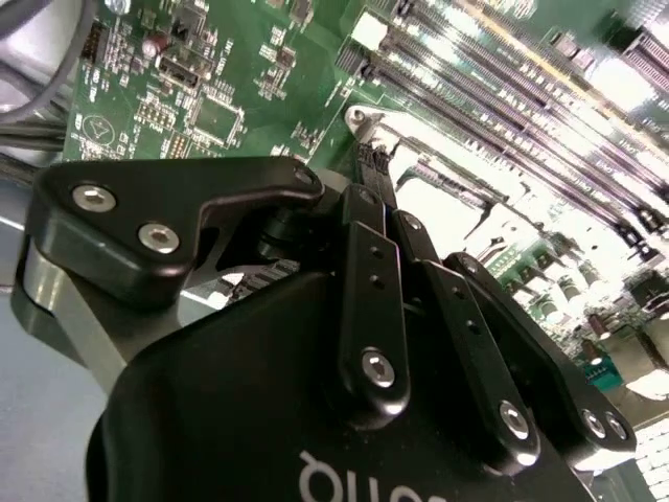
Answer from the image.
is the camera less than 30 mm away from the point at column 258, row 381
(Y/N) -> N.
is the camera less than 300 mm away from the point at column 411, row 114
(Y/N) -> Y.
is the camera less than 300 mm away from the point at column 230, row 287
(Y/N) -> Y.
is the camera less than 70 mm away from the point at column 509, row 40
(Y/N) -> N.
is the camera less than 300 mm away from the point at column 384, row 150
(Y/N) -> Y.
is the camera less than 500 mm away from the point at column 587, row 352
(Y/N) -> Y.
